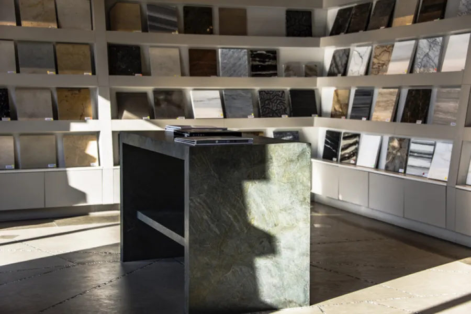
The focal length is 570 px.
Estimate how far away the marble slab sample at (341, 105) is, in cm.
709.8
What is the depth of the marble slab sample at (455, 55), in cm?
549.2
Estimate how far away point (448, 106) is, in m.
5.582
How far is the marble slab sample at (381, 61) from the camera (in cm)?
648.4
